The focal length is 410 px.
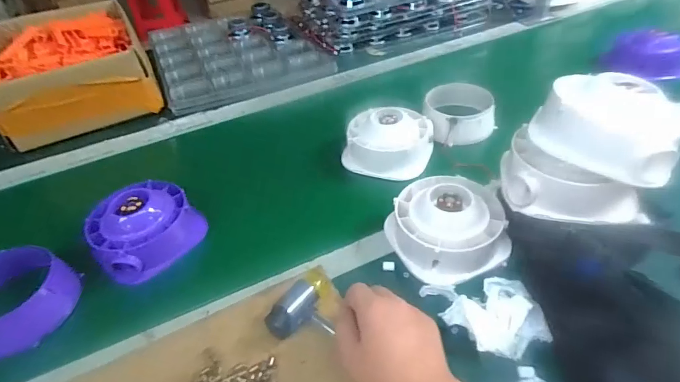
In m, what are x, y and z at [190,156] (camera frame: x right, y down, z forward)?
(-0.284, -0.065, 0.772)

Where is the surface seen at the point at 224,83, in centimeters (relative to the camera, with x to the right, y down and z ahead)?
(-24.6, -22.9, 86.8)

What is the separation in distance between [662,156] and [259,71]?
0.742 metres

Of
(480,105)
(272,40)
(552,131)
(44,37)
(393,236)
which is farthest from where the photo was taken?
(272,40)

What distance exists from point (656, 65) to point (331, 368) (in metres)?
0.833

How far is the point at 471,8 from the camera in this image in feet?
3.403

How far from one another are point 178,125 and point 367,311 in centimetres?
58.8

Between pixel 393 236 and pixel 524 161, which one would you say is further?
pixel 393 236

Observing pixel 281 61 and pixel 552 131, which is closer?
pixel 552 131

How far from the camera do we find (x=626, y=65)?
0.818 metres

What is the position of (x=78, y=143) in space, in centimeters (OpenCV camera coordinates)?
(-51.5, -9.3, 80.2)

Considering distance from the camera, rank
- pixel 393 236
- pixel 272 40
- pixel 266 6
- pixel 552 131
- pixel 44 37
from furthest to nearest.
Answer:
pixel 266 6, pixel 272 40, pixel 44 37, pixel 393 236, pixel 552 131

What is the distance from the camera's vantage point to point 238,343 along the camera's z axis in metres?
0.442

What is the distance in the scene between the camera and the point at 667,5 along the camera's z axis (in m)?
1.265

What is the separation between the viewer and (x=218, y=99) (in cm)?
84.4

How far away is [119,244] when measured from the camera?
51.9cm

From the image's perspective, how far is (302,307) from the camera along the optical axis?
1.434ft

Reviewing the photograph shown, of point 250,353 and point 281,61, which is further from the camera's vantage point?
point 281,61

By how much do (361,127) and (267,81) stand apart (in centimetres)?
32.1

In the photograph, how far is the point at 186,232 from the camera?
0.570m

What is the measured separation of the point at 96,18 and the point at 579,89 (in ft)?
3.095

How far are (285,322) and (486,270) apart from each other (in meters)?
0.243

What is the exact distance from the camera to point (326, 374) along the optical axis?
0.404 meters
